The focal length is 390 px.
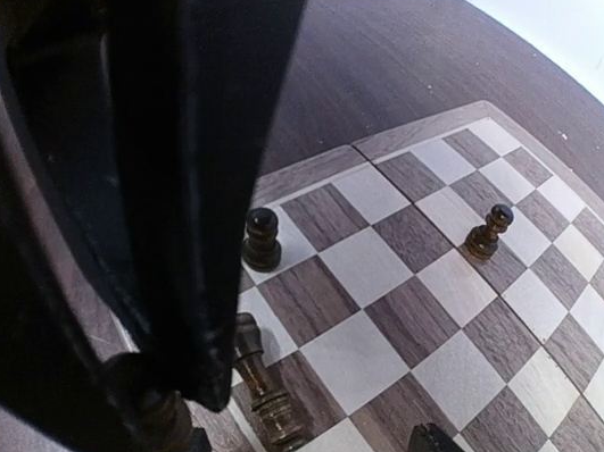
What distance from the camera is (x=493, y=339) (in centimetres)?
14.3

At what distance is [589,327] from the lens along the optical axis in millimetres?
149

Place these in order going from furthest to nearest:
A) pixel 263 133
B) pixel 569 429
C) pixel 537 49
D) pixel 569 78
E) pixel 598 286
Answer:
pixel 537 49
pixel 569 78
pixel 598 286
pixel 569 429
pixel 263 133

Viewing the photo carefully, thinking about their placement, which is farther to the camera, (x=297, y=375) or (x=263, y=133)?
(x=297, y=375)

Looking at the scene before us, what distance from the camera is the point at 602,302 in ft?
0.521

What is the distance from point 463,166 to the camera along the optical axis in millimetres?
210

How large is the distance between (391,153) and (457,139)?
0.055 m

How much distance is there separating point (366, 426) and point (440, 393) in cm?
3.1

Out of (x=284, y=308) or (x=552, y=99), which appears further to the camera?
(x=552, y=99)

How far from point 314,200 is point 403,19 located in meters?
0.367

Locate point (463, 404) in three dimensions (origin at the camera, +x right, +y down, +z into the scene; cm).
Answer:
(6.1, 6.7, 12.5)

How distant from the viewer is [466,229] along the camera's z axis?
17.9cm

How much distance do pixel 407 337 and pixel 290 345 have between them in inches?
1.79

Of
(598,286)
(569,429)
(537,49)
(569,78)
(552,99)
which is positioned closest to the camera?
(569,429)

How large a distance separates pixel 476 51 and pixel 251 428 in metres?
0.451

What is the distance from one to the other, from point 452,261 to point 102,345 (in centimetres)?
16.1

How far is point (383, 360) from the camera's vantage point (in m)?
0.135

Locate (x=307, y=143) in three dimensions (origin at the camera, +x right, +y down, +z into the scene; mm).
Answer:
(4, -53, 246)

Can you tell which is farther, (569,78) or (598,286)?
(569,78)

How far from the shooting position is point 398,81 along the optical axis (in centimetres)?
31.5

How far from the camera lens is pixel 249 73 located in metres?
0.029

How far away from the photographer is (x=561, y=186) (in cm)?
21.4

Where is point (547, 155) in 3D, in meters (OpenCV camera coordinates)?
(0.175, -0.052, 0.235)
